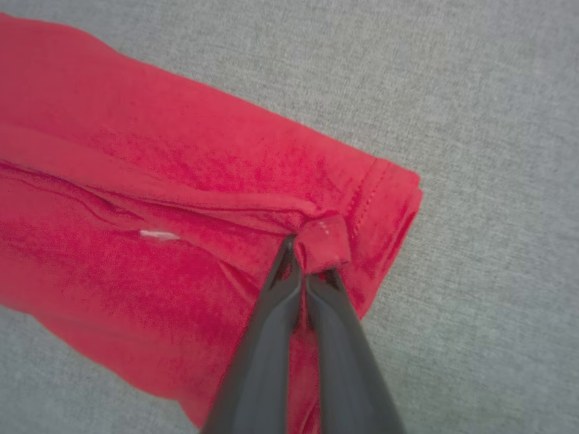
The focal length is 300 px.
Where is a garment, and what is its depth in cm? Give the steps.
Pixel: (114, 188)
Opposite edges: (63, 338), (175, 75)
Apparent size = sqrt((175 - 63)^2 + (338 - 75)^2) = 286 px
Physical size ≈ 12.7 cm
Distance from the camera = focal length * physical size / apparent size = 300 * 12.7 / 286 = 13.3 cm
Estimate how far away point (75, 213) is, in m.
0.13
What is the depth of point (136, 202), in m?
0.12
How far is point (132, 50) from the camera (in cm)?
14.3
